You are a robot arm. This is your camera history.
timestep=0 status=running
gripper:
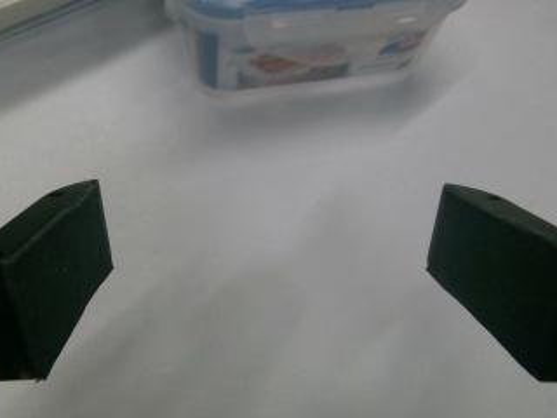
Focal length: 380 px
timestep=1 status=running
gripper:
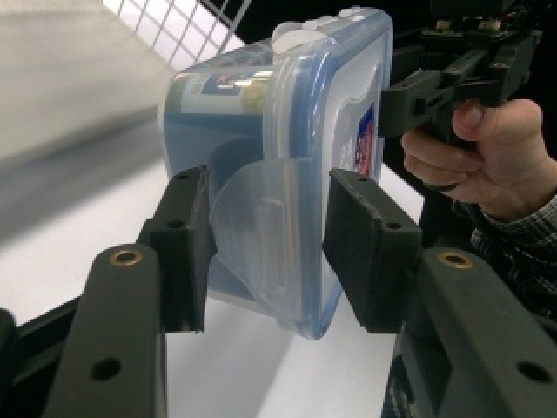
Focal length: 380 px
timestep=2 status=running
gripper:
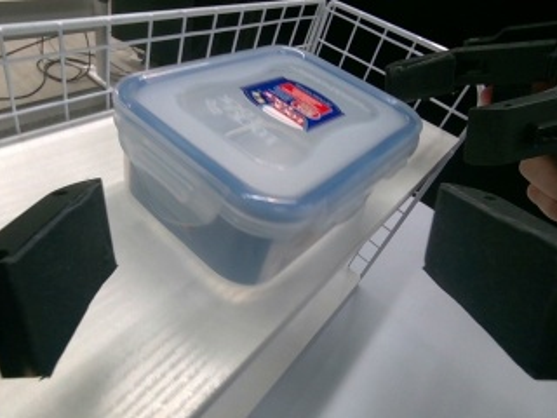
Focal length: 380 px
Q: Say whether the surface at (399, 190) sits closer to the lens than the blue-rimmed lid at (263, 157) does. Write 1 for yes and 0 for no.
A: 0
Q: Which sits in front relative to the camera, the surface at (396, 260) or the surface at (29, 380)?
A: the surface at (29, 380)
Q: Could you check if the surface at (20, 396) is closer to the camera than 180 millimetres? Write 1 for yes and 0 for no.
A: 1
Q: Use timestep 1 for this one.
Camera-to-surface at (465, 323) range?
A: I'd estimate 61 millimetres.
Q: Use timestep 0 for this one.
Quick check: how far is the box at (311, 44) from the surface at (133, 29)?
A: Just about 103 millimetres.
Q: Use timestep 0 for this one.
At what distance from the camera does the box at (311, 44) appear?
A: The camera is 149 millimetres from the box at (311, 44).
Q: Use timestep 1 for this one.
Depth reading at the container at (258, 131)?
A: I'd estimate 110 millimetres.
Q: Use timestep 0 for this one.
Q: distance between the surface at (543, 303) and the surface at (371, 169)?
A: That's roughly 99 millimetres.
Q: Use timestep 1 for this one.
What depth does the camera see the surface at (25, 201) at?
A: That's 217 millimetres.
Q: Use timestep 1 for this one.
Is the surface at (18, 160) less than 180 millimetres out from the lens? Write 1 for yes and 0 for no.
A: 0
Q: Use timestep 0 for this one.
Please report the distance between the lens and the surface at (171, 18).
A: 199 millimetres, roughly.
